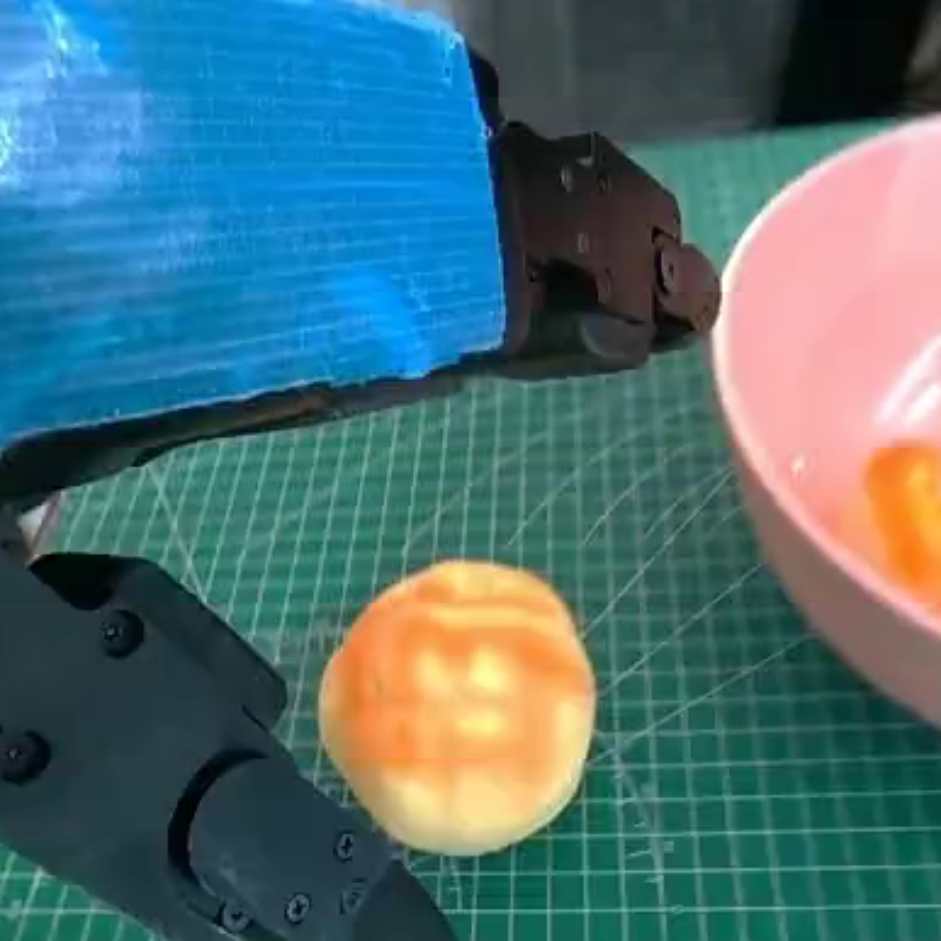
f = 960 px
Any idea how wide the bun is?
1. 119mm 2. 44mm 3. 72mm
Answer: 3
Tell me the distance from the viewpoint to the bun.
1. 235mm 2. 361mm 3. 555mm
Answer: 1
